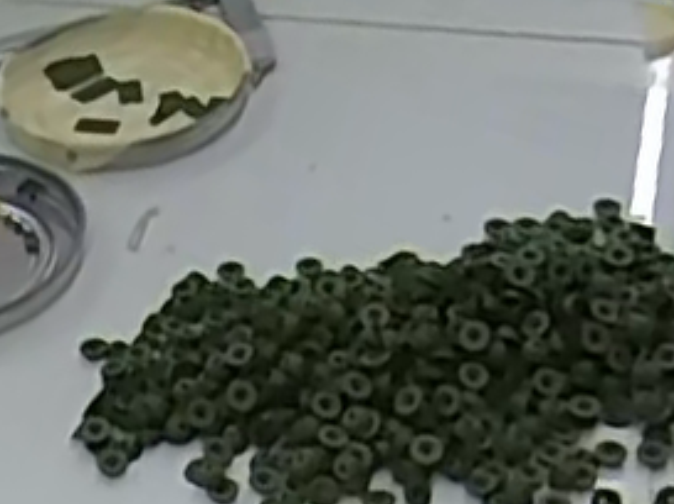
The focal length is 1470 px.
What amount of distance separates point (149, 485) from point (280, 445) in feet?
0.104

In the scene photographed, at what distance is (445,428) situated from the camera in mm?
340

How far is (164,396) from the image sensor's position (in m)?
0.348

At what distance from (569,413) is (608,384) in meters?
0.012

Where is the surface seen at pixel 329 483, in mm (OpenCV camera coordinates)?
(-2, 52, 331)

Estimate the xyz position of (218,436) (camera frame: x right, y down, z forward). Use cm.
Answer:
(-2.8, 4.3, 34.3)

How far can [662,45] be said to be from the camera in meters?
0.486

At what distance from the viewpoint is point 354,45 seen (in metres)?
0.496

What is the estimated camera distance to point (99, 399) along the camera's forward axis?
35.4 cm

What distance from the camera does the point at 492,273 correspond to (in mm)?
366

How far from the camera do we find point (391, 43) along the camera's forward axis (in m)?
0.496

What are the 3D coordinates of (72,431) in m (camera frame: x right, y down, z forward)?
(-0.064, 0.043, 0.350)

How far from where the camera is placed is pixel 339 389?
34.3cm

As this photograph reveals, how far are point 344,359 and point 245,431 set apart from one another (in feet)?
0.094

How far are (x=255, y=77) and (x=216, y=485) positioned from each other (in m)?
0.176

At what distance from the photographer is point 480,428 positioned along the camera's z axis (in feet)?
1.118

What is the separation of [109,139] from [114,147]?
0.043 feet
